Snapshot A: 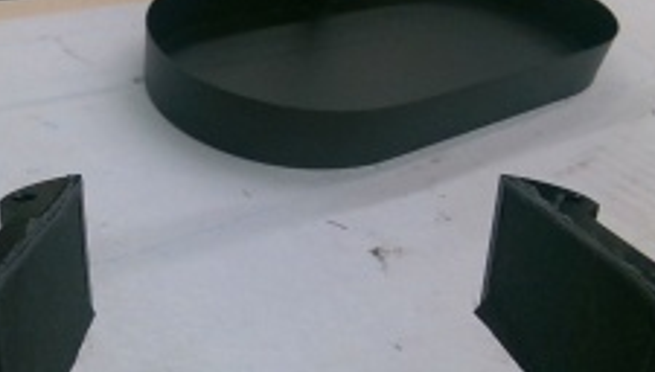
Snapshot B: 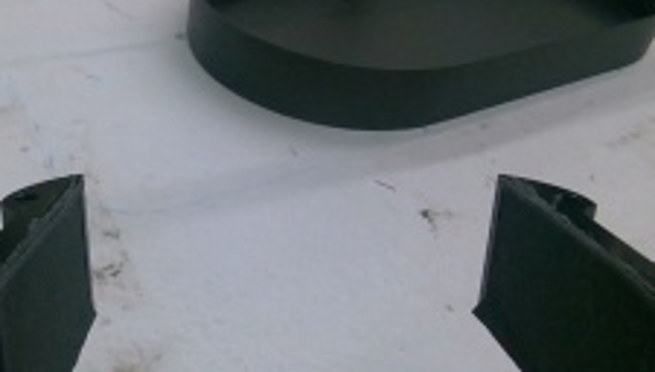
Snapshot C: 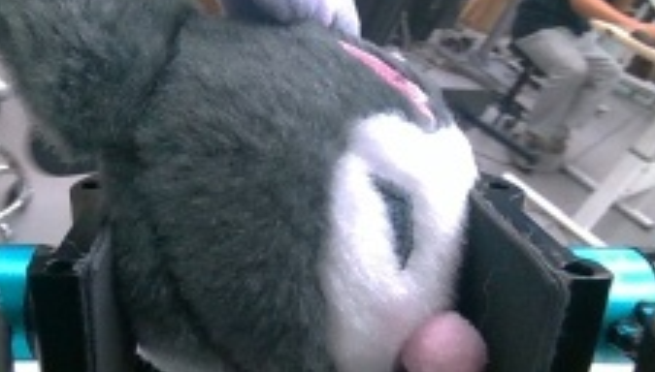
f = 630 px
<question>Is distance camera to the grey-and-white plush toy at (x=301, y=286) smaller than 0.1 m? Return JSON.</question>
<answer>{"estimate": true}</answer>
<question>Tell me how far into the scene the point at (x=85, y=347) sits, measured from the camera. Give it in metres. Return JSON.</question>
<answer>{"estimate_m": 0.075}</answer>
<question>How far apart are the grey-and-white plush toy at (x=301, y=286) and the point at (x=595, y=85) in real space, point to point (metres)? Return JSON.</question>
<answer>{"estimate_m": 3.533}</answer>
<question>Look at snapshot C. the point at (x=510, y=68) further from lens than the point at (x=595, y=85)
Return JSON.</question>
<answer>{"estimate": true}</answer>
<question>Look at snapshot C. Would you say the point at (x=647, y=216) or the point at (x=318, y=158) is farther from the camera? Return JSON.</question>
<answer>{"estimate": "point at (x=647, y=216)"}</answer>
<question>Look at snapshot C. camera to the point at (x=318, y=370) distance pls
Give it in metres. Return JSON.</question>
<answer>{"estimate_m": 0.085}</answer>
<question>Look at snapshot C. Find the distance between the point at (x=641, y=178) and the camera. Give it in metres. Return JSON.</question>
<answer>{"estimate_m": 2.709}</answer>
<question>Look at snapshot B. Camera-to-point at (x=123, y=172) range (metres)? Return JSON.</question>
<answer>{"estimate_m": 0.228}</answer>
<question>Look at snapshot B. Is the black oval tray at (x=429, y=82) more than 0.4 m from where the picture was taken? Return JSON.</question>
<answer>{"estimate": false}</answer>
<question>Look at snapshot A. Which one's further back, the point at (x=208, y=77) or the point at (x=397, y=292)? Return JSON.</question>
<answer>{"estimate": "point at (x=208, y=77)"}</answer>
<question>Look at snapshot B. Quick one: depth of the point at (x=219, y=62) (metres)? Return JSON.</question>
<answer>{"estimate_m": 0.281}</answer>
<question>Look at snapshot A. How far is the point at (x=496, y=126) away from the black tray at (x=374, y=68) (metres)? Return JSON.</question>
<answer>{"estimate_m": 0.077}</answer>
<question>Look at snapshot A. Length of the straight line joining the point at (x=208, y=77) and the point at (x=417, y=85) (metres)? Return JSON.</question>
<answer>{"estimate_m": 0.116}</answer>
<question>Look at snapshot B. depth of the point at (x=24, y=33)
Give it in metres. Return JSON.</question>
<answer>{"estimate_m": 0.290}</answer>
